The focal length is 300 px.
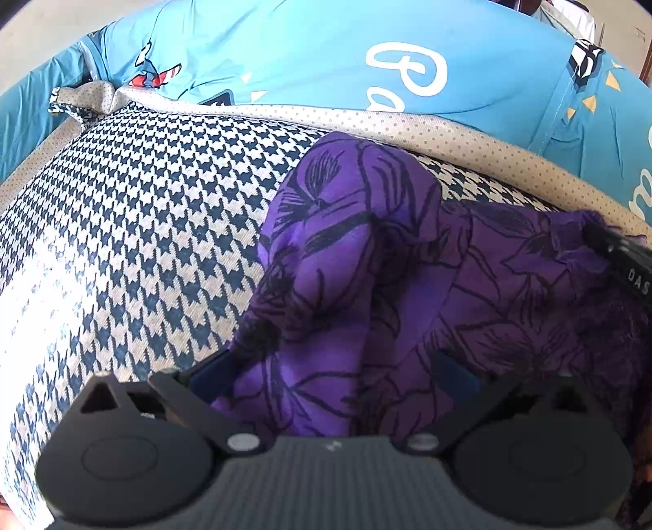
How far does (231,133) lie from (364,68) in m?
0.159

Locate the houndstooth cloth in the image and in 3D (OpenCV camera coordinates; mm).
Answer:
[135,228], at (-177, -47, 229)

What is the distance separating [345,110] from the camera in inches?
10.75

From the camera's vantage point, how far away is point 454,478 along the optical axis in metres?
0.047

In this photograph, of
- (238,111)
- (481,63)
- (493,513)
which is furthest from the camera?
(238,111)

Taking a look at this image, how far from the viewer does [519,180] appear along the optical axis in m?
0.242

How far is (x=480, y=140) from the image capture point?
0.803 ft

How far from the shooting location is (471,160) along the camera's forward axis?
0.253 meters

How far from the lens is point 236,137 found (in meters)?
0.289

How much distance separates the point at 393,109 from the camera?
257mm

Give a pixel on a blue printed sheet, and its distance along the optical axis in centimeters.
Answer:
(310, 49), 25.3 centimeters

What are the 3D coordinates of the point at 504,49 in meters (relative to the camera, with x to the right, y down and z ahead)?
(0.162, -0.218, 0.189)

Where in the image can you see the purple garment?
(367, 285)

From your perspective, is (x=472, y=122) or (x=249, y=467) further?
(x=472, y=122)

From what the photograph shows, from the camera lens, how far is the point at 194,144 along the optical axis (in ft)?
0.943

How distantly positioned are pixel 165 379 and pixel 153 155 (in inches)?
12.05

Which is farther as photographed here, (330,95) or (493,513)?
(330,95)

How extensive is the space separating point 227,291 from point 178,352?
0.177 ft

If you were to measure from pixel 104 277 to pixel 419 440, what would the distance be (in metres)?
0.259

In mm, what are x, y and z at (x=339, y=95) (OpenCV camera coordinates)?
(7, -187, 266)
